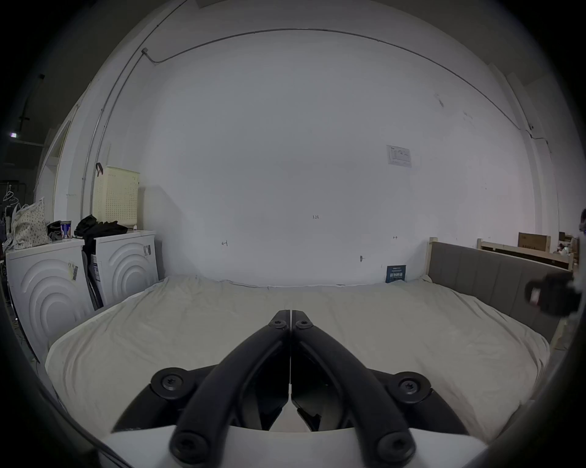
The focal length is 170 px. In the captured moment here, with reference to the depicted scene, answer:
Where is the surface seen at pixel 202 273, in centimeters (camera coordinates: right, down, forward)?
(-70.7, 30.2, 122.4)

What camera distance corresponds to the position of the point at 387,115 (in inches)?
42.70

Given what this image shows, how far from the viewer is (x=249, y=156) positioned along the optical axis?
1.149 metres

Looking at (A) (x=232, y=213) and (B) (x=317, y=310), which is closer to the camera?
(B) (x=317, y=310)

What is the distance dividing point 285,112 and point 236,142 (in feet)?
1.430

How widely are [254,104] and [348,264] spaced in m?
1.432

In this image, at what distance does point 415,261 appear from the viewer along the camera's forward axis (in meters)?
1.168

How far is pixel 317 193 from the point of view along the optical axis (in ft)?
3.798

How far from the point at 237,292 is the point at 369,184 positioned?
44.75 inches

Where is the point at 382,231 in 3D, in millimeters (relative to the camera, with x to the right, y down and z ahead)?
(654, -24, 1163)

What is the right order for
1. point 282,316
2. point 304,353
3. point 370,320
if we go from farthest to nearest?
point 370,320, point 282,316, point 304,353

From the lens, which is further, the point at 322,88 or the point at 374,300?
the point at 322,88

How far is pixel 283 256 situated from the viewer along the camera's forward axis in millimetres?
1193

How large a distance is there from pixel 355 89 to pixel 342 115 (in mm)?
350

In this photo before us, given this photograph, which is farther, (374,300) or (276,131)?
(276,131)

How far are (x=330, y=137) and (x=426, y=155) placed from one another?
877 mm

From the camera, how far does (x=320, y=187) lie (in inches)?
45.42

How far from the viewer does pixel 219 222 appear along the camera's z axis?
1193 mm

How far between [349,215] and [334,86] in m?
1.101

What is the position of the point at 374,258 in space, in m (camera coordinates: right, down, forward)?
(0.591, 0.171, 1.178)

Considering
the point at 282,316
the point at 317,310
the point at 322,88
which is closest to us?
the point at 282,316

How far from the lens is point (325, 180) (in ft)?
3.770

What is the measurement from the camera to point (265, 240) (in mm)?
1191
